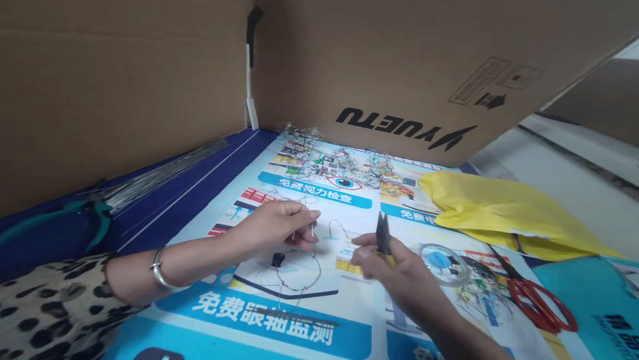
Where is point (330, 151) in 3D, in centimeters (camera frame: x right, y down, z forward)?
(2.9, -10.5, 54.5)

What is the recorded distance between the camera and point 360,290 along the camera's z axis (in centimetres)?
26.4

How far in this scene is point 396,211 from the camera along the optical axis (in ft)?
1.374

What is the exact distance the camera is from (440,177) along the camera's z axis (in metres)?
0.499

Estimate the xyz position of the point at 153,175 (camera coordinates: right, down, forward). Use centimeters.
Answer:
(-29.1, -1.1, 32.1)

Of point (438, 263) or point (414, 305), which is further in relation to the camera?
point (438, 263)

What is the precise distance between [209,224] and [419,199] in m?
0.446

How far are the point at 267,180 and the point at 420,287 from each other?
0.323m

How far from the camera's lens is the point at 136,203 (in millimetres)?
281

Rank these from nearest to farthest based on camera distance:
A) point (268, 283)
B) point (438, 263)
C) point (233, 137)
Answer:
point (268, 283) → point (438, 263) → point (233, 137)

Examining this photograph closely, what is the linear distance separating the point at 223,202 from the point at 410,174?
0.489 metres

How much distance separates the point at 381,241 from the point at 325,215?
0.472 feet

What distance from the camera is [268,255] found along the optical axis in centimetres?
26.8

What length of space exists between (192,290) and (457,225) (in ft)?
1.500

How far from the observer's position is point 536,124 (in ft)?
2.159

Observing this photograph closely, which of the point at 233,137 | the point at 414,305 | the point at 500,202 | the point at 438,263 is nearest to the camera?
the point at 414,305

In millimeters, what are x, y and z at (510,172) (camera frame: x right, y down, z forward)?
(626, -30, 678)

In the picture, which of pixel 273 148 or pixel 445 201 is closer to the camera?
pixel 445 201

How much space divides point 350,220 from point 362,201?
2.77 inches

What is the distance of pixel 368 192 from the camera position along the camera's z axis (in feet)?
1.452

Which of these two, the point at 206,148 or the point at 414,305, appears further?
the point at 206,148

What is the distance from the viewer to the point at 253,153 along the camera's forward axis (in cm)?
46.6

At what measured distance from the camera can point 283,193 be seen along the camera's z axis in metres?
0.374
